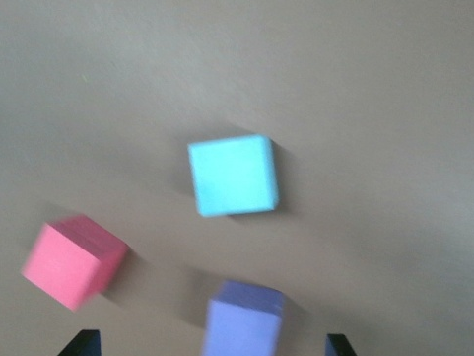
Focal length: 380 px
Question: If this photo were rotated a full 360 degrees, would the light blue block at <233, 175> end up to the left or right of the pinkish-red block at <72, 261>?
Answer: right

Question: Should a hand pushing the pinkish-red block at <72, 261> toward the gripper rest on its right side, camera's view?
Answer: no

Question: Rejecting the object shown higher in the frame, which of the pinkish-red block at <72, 261> or the purple block at <242, 328> would be chosen?
Answer: the purple block

